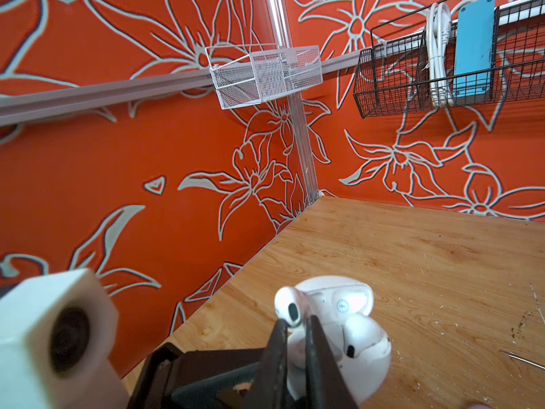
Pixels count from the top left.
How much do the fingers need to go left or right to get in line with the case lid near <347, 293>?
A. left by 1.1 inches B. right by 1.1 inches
B
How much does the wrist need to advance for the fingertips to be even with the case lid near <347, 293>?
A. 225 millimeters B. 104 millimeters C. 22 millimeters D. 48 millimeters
C
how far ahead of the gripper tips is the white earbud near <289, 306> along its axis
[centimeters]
1.0 centimeters.
